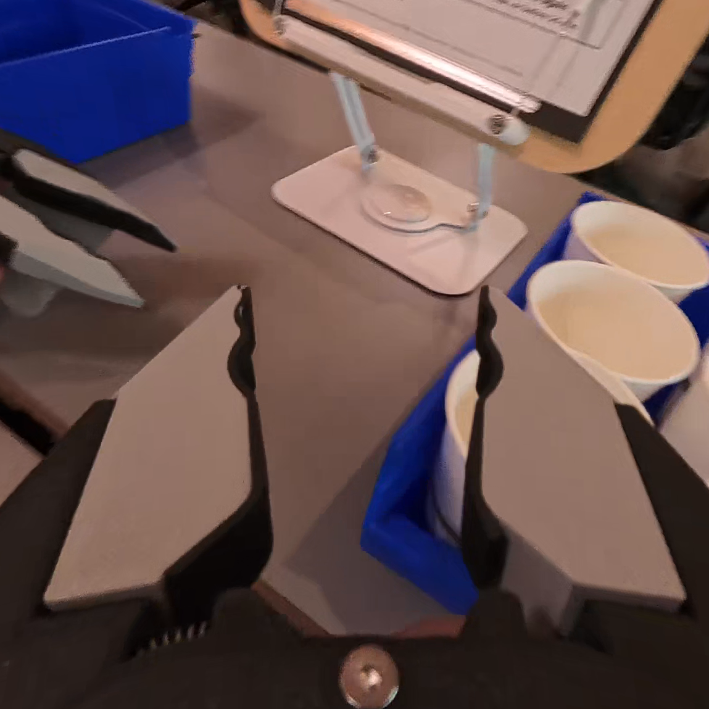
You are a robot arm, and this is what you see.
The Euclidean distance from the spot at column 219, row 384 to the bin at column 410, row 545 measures 16.2 cm.
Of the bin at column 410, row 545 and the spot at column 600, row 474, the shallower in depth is the spot at column 600, row 474.
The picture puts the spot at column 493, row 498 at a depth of 7.3 cm.
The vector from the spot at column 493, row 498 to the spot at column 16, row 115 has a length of 48.4 cm.
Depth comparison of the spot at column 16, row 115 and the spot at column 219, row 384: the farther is the spot at column 16, row 115.
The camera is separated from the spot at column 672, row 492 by 7.4 cm.
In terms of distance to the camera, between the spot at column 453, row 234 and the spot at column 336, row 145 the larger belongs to the spot at column 336, row 145.
